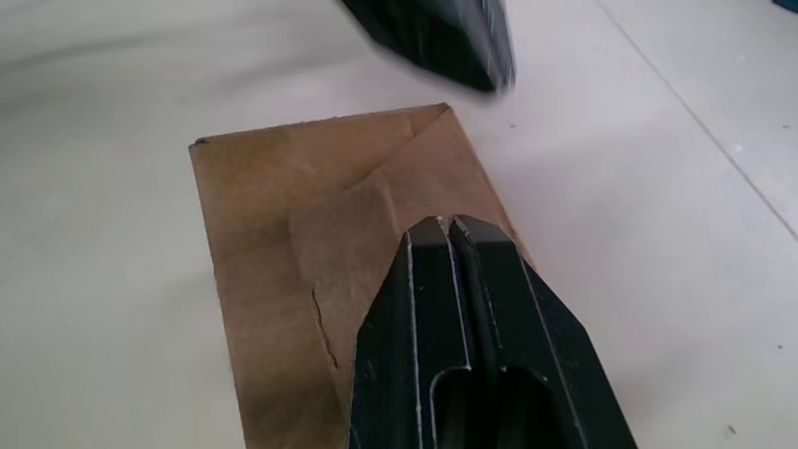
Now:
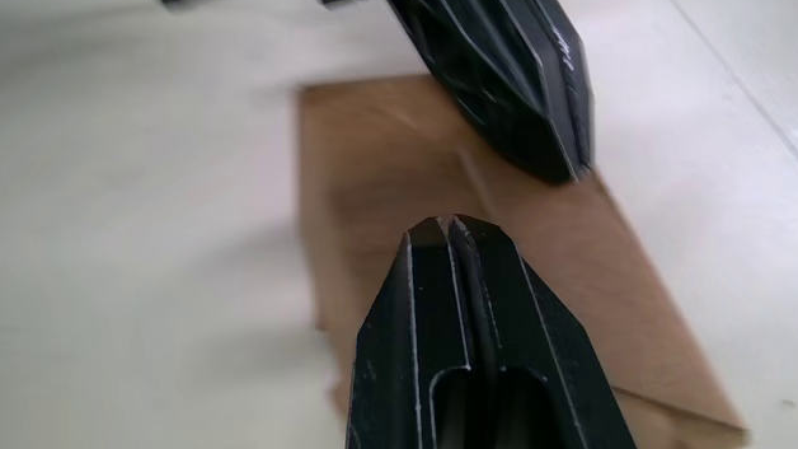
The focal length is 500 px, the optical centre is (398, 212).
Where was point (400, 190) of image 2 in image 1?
[299, 243]
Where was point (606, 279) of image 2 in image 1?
hidden
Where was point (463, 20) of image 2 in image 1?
moved
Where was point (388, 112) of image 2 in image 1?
[287, 162]
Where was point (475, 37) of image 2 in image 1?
moved
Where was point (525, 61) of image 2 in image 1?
moved
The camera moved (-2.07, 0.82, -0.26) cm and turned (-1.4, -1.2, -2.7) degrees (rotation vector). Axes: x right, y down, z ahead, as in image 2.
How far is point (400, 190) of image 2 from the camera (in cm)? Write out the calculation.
Match in image 1: (299, 243)
Lens distortion: small
Without the rotation = (299, 243) rotated by (1.4, 1.2, 2.7) degrees = (309, 226)
Disparity in x = 309 − 400 = -91 px
Pixels from centre = 309 − 398 = -89 px
Depth = (focal length × move right − pixels from centre × move ahead) ÷ disparity = (500 × (-2.07) − (-89) × (-0.26)) ÷ (-91) = (-1035 − 23.14) ÷ (-91) = -1058.14 ÷ (-91) = 11.6 cm
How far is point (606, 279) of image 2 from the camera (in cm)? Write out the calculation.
Match in image 1: hidden, so can't triangulate
Depth by eye ≈ 11.2 cm
